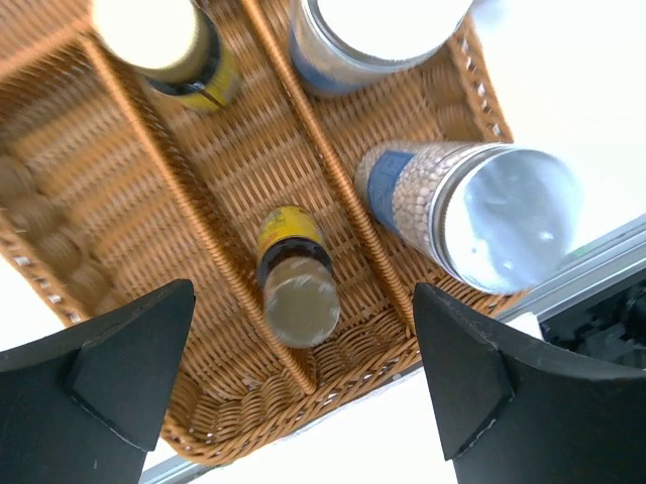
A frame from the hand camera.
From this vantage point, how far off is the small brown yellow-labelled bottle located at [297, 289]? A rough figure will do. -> About 6 inches.
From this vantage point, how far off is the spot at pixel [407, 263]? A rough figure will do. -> About 12 inches.
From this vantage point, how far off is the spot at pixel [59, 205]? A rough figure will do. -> About 10 inches.
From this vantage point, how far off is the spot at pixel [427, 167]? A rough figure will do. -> About 7 inches.
